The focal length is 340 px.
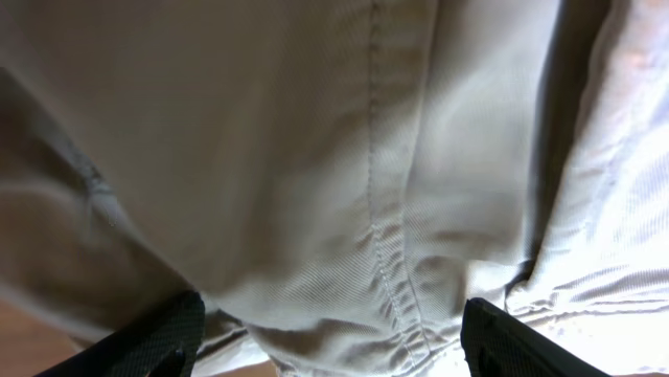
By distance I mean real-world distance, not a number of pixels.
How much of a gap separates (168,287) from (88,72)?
60mm

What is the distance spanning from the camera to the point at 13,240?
0.290 ft

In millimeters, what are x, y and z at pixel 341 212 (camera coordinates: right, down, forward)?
(1, 6, 88)

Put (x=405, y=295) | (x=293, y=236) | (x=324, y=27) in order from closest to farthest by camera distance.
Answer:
(x=324, y=27)
(x=293, y=236)
(x=405, y=295)

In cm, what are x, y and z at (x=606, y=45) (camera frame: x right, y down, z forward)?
(6.1, -3.2, 7.5)

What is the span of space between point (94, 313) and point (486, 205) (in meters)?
0.116

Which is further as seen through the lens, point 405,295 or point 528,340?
point 405,295

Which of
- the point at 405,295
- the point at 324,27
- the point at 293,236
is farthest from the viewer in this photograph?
the point at 405,295

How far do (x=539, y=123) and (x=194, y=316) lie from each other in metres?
0.103

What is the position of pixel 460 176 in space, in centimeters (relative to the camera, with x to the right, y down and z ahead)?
(3.3, -0.4, 9.1)

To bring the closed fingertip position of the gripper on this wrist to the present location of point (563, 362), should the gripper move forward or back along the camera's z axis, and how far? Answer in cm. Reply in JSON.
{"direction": "back", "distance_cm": 3.5}

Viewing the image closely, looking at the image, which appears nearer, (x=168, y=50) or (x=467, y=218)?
(x=168, y=50)

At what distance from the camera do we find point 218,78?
7.3 cm

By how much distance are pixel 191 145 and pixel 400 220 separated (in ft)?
0.189

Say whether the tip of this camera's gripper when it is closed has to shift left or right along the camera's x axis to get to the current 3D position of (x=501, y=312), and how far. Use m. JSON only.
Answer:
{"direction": "right", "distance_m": 0.041}

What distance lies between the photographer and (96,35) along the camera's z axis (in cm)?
6.8

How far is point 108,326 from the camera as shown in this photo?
0.317ft

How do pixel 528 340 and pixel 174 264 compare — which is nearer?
pixel 528 340

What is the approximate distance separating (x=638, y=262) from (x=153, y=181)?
153 mm

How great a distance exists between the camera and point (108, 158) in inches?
3.27

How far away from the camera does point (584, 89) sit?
83 mm

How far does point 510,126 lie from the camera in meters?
0.087

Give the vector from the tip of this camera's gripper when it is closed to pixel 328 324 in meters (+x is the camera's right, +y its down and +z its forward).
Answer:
(-0.001, 0.010, 0.016)

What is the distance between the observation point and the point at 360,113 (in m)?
0.077

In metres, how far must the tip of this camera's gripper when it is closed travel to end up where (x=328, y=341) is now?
0.026

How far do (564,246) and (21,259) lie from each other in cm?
15.9

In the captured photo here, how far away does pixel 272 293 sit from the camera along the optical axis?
0.097 meters
